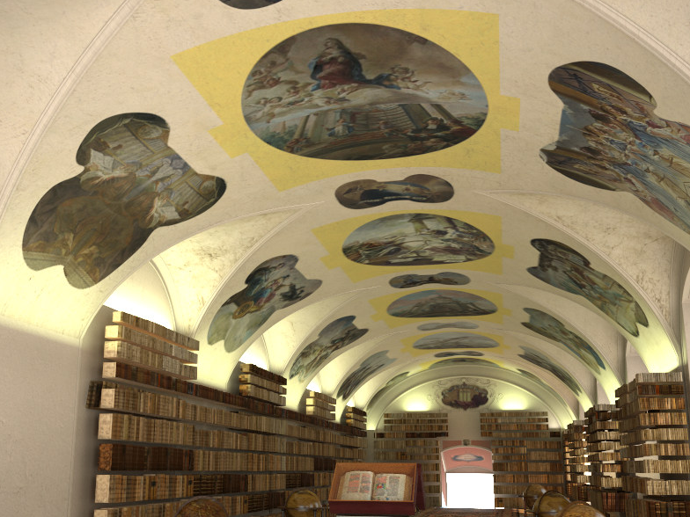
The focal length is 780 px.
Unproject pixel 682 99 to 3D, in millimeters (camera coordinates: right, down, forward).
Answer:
(3969, -1864, 9489)

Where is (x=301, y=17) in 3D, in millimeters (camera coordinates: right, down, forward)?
(-559, -3068, 10067)

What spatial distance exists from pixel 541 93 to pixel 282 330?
1572 centimetres

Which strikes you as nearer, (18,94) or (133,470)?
(18,94)

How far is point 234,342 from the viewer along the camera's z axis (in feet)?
68.7

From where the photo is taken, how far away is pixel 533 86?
11.0 metres

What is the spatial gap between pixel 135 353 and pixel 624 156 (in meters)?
9.40

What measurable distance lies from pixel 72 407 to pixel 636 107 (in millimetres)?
10288

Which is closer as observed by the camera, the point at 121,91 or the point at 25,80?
the point at 25,80

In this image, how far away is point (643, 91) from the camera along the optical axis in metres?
9.86

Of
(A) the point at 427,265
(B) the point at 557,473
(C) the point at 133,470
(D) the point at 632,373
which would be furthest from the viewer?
(B) the point at 557,473

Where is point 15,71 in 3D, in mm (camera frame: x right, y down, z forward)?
(-4177, -2369, 9827)

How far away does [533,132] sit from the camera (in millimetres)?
12430

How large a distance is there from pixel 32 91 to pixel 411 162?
7.07 m

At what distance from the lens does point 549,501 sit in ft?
56.9

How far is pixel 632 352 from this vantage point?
933 inches

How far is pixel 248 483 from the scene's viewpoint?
21.2 m

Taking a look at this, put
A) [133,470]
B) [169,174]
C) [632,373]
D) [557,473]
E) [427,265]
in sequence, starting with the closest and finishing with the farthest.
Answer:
[169,174] < [133,470] < [427,265] < [632,373] < [557,473]

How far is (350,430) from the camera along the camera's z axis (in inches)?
1418

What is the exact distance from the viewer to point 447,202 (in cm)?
1679

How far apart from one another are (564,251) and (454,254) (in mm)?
3753

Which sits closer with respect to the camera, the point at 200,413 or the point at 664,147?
the point at 664,147

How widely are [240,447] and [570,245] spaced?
1000cm
